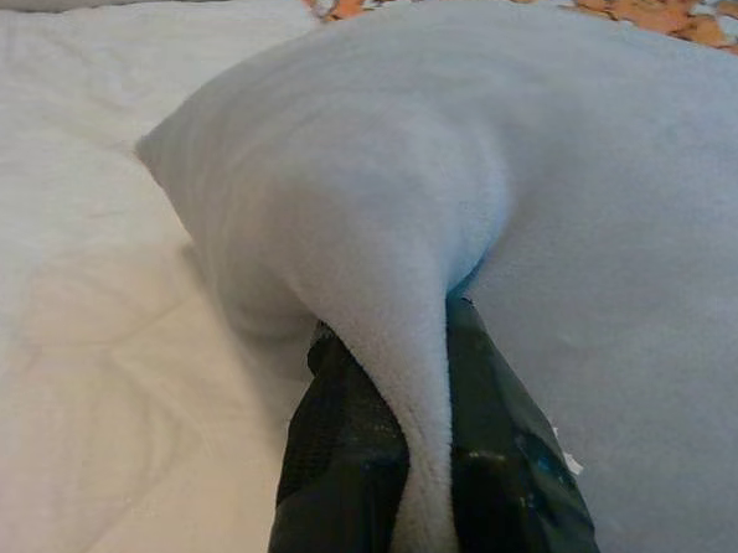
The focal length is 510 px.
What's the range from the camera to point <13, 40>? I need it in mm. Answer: 685
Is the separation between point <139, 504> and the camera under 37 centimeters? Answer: Yes.
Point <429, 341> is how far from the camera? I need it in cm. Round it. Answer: 6
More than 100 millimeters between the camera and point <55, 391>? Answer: Yes.
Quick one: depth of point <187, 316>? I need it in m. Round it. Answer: 0.32
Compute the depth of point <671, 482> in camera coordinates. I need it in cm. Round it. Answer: 7
